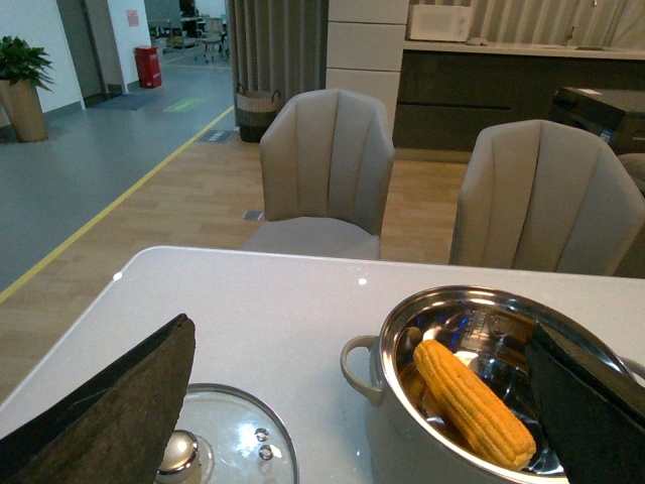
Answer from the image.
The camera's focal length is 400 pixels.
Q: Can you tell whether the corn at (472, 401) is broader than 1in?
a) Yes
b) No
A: a
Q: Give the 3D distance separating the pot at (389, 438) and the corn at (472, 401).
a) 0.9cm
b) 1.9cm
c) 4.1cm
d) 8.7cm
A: d
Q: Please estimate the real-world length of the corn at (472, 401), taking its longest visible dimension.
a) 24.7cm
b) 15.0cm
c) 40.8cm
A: b
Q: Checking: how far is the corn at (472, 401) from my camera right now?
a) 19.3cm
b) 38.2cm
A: b
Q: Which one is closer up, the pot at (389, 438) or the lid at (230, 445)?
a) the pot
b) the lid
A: a
